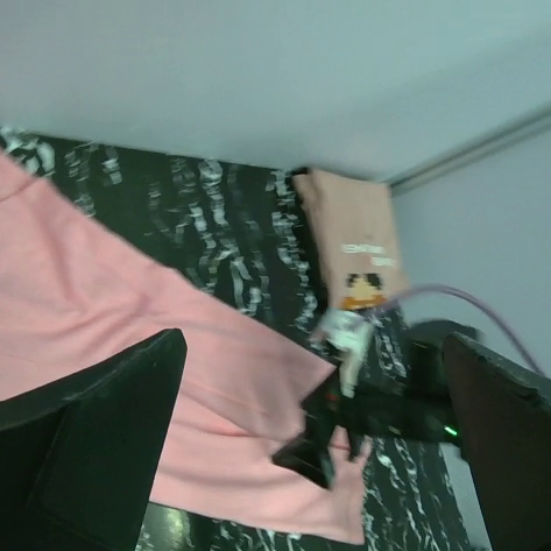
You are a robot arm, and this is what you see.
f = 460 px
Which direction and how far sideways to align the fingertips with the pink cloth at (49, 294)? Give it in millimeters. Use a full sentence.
With respect to the gripper tips, the lateral displacement of the pink cloth at (49, 294) is 229 mm to the left.

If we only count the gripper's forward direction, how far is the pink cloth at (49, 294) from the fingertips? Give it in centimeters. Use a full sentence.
The remaining forward travel before the fingers are even with the pink cloth at (49, 294) is 15.9 cm.

